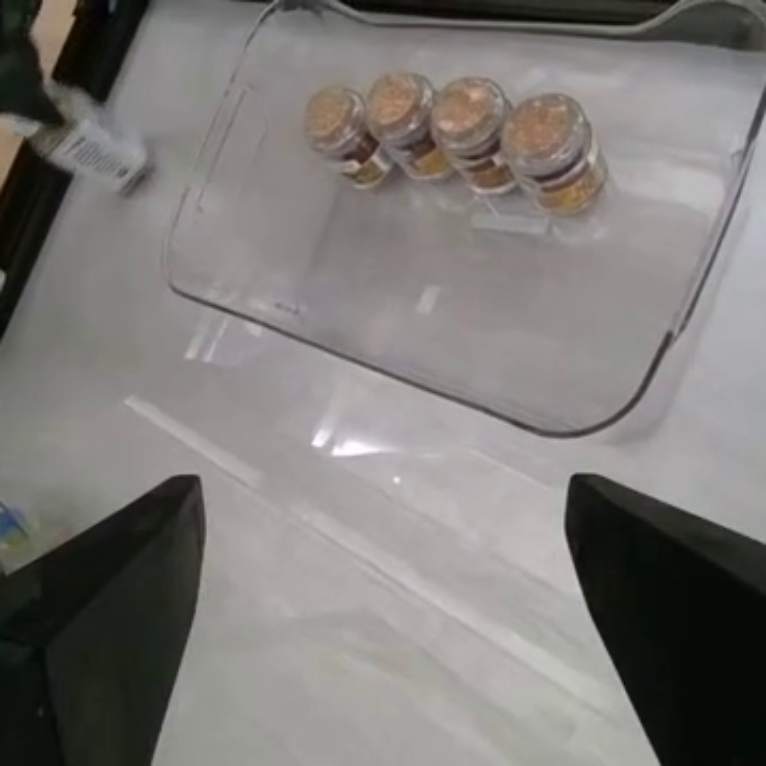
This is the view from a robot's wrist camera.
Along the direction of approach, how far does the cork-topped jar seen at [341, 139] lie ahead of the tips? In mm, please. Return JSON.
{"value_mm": 309}
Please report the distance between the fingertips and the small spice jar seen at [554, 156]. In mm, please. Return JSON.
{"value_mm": 254}
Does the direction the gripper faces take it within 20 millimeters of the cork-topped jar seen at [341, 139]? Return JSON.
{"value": false}
